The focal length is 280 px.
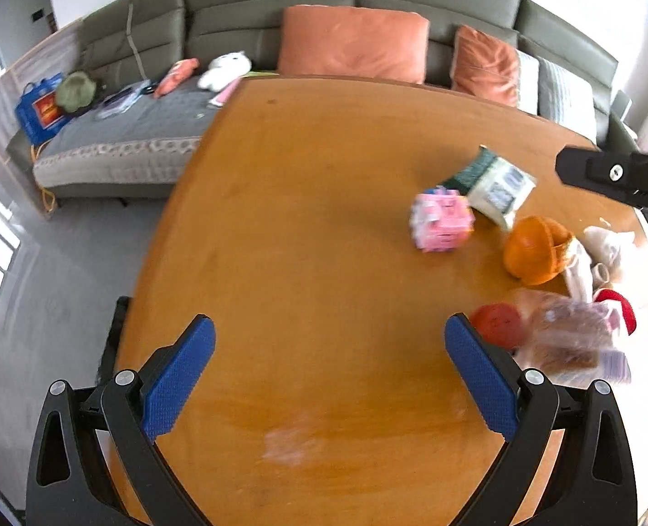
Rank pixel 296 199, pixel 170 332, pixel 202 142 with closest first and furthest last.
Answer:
pixel 170 332 → pixel 296 199 → pixel 202 142

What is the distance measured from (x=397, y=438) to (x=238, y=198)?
0.789 feet

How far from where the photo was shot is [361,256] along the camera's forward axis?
8.84 inches

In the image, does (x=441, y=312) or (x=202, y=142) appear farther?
(x=202, y=142)

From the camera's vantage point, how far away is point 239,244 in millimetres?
228

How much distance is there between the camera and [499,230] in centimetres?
24.1

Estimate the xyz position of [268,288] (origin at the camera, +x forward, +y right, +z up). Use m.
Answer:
(0.210, -0.042, -0.020)

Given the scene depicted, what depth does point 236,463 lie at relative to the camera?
14.7 cm

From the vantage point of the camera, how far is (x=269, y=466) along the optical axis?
14.8 centimetres

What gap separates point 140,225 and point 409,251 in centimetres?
123.9

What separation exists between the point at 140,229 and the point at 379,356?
1.238 m

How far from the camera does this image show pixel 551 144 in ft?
1.091

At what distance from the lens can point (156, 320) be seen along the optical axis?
0.633 ft

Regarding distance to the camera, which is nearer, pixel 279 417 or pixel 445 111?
pixel 279 417

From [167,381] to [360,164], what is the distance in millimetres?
263

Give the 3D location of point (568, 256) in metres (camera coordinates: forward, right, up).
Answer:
(0.172, 0.209, 0.002)

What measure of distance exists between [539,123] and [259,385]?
0.596 meters

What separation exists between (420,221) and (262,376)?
169 mm

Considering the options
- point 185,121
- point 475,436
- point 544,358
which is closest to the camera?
point 544,358

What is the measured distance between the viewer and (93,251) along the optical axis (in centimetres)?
99.8

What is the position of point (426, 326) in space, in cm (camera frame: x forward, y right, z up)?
(19.7, 7.6, -4.8)

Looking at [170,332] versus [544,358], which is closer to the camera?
[544,358]

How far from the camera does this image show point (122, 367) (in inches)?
6.78
